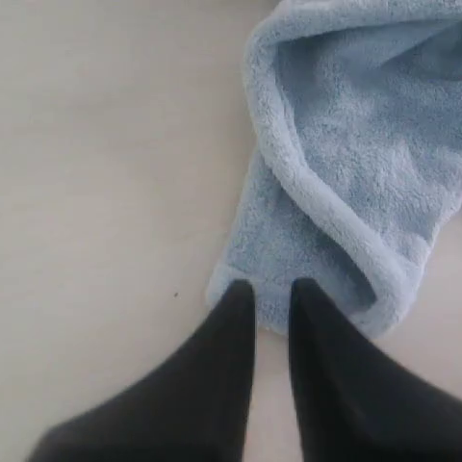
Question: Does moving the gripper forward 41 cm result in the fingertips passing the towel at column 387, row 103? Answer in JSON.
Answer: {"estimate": true}

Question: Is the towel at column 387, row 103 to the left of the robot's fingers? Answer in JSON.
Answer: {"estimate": false}

